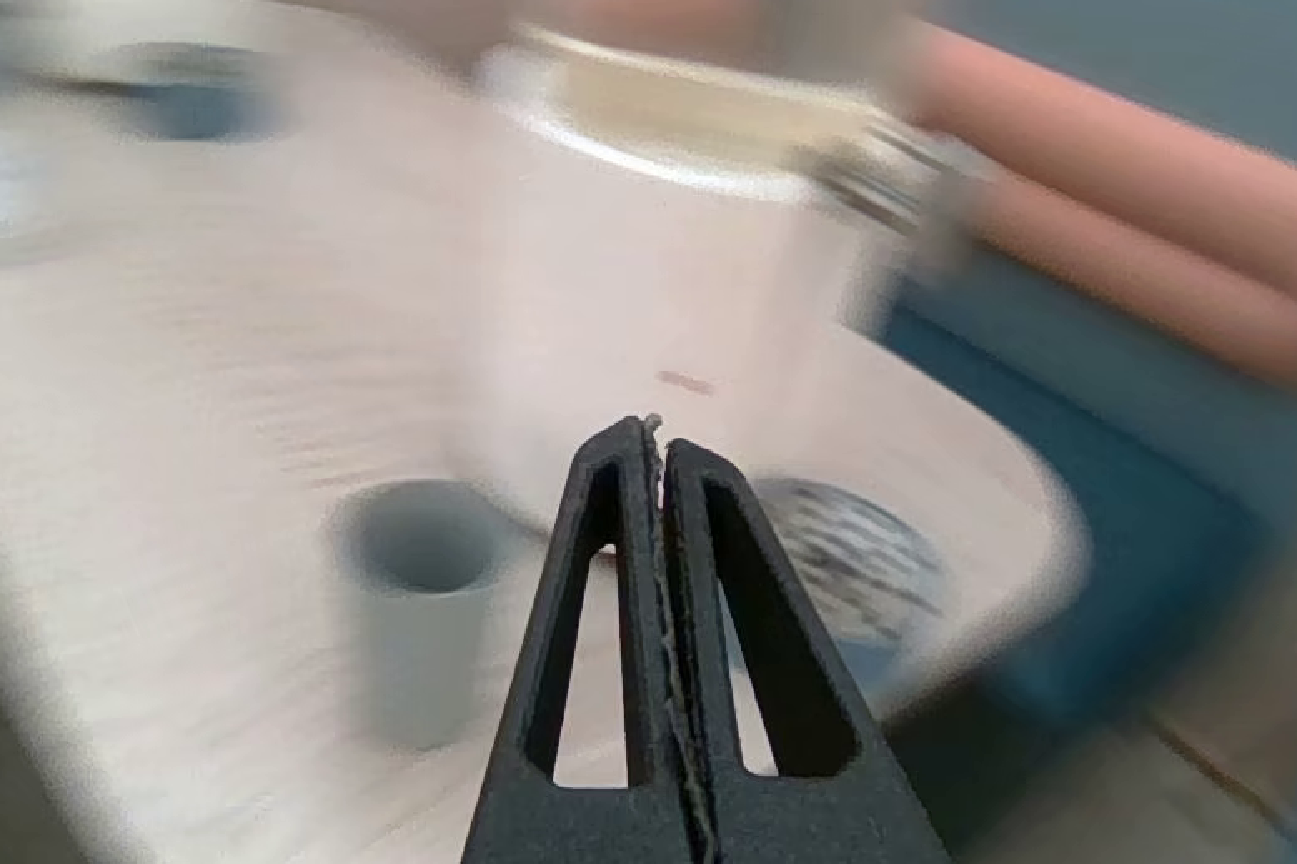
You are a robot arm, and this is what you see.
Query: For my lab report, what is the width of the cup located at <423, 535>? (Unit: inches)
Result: 2.3 in
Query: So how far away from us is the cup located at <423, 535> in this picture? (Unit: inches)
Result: 19.5 in
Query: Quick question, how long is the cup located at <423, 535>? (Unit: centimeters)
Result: 13.1 cm
